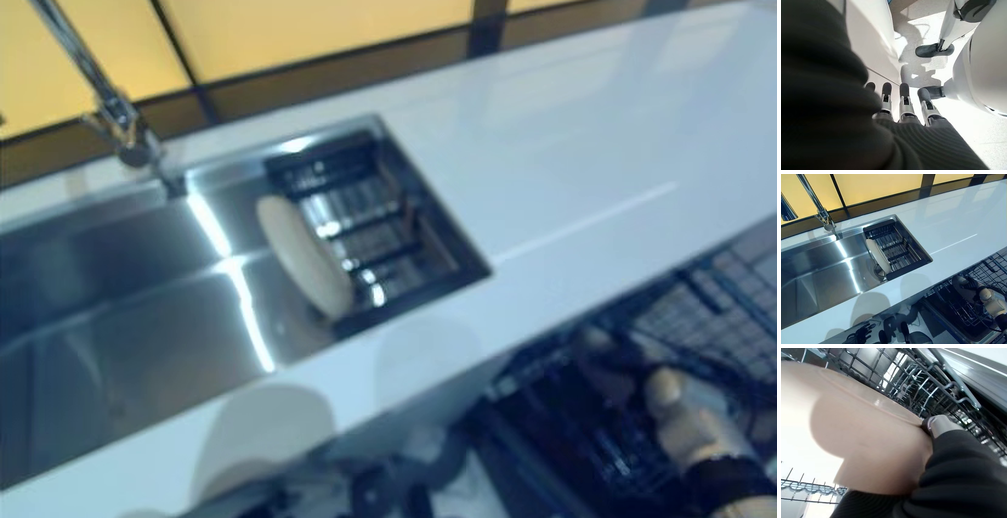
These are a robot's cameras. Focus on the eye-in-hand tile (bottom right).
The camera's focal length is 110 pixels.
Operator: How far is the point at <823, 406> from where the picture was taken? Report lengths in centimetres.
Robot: 7.1
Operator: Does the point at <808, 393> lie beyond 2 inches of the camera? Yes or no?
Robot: yes
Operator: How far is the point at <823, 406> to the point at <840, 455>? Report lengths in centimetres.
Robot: 3.4
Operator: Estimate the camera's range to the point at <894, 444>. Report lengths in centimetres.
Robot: 8.0
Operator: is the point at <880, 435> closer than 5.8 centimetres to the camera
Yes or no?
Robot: no
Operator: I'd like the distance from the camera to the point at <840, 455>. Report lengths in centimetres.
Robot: 7.3
